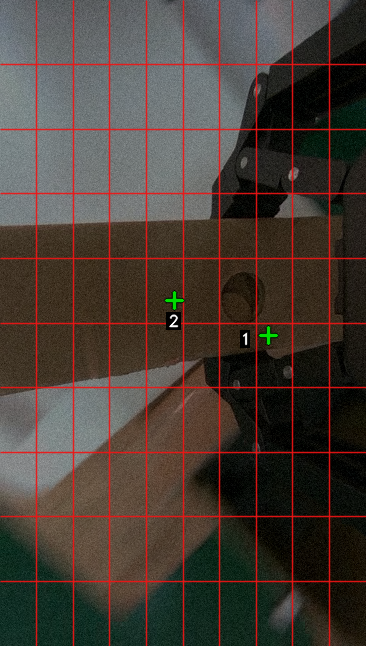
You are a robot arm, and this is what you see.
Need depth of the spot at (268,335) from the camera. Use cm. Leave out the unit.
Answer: 13.4
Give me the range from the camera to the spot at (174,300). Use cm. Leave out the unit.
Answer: 12.2
